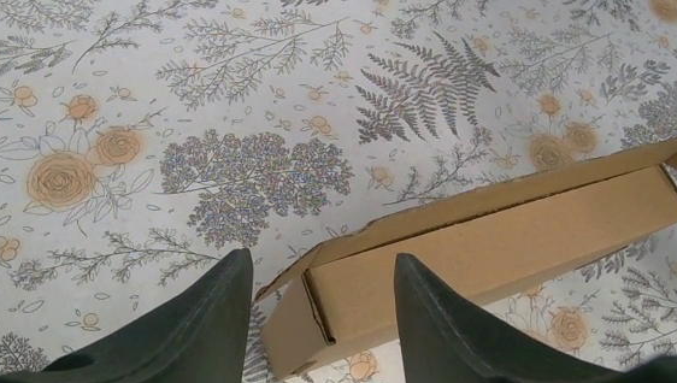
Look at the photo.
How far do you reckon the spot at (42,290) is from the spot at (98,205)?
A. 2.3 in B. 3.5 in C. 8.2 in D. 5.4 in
A
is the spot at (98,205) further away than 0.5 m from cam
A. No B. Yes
A
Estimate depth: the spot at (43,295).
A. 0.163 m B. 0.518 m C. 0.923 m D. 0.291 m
D
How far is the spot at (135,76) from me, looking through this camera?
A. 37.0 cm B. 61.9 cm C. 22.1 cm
A
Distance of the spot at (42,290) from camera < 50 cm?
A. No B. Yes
B
